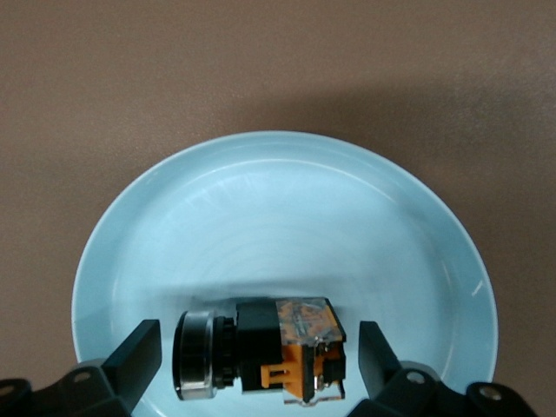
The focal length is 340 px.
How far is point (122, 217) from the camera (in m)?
0.144
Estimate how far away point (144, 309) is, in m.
0.162
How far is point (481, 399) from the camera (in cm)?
9.4
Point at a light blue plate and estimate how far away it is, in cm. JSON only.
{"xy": [259, 213], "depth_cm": 14.7}
